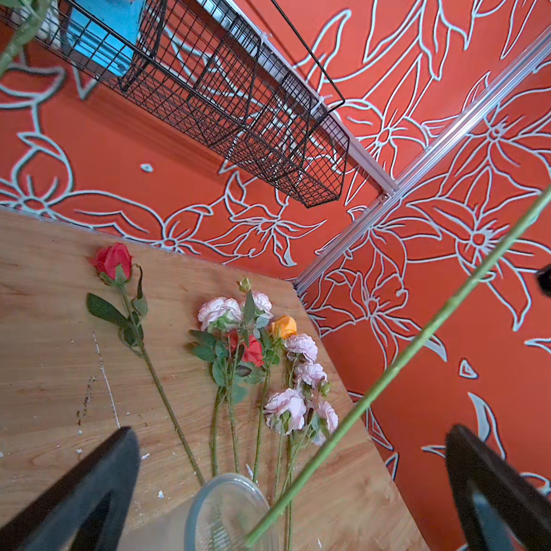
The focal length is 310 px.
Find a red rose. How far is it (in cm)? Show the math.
Position in the image: (112, 257)
Endpoints: (90, 260), (131, 262)
Size in the image = √((131 - 90)² + (262 - 260)²) = 41 px
Real size ≈ 6.0 cm
Distance = focal length · real size / size in the image = 310 · 6.0 / 41 = 45.4 cm
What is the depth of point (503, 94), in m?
0.742
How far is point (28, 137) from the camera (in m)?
0.423
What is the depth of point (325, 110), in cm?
55.3
